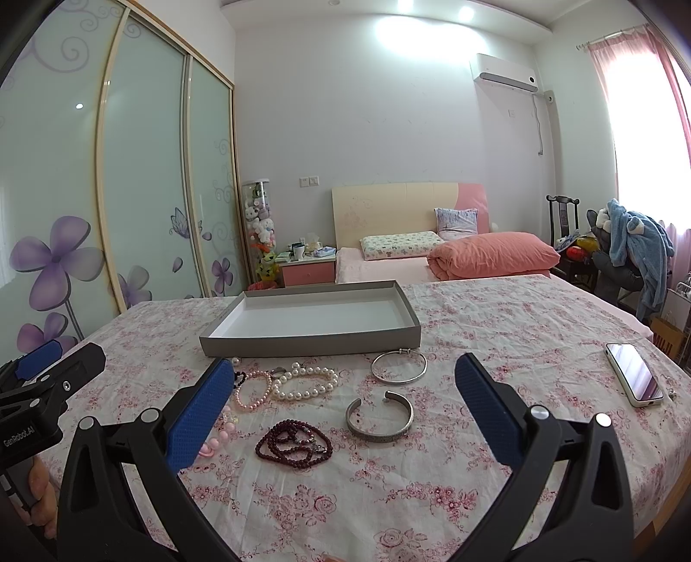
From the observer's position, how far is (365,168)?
2256mm

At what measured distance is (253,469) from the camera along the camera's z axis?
0.181 meters

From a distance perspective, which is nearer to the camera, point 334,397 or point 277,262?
point 334,397

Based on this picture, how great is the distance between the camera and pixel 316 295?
0.541 m

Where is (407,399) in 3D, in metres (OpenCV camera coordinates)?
(0.065, 0.124, 0.253)

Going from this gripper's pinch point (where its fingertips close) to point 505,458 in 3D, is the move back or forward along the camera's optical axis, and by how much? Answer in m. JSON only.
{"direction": "back", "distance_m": 0.073}

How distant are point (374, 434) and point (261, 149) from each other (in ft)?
8.263

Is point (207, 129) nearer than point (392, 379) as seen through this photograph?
No

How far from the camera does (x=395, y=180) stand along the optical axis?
2285mm

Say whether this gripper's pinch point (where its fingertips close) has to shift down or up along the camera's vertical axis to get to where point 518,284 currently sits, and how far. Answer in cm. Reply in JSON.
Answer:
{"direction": "up", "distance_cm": 2.8}

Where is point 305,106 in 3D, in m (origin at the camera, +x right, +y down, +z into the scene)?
(-0.367, -1.603, 2.070)

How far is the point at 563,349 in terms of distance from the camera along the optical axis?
27.6cm

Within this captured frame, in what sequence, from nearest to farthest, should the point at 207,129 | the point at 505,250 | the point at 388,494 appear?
the point at 388,494
the point at 505,250
the point at 207,129

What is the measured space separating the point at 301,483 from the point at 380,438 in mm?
81

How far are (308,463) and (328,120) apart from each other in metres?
2.514

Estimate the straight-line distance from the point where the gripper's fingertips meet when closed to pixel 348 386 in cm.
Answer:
18.3

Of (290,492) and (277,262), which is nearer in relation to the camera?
(290,492)

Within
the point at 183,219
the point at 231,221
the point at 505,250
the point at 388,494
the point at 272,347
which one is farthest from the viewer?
the point at 231,221

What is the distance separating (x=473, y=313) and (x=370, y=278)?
1188mm

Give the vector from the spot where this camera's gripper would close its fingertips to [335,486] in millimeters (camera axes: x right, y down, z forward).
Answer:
(-8, 127, 36)

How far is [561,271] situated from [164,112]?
126.50 inches

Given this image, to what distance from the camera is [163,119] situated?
1095 mm

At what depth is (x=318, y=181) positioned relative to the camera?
2286 millimetres

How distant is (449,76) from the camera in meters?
1.940

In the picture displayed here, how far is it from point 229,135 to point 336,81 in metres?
1.122

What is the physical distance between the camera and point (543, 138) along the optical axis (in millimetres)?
2082

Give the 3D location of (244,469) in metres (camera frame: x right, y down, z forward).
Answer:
(-0.089, 0.166, 0.179)
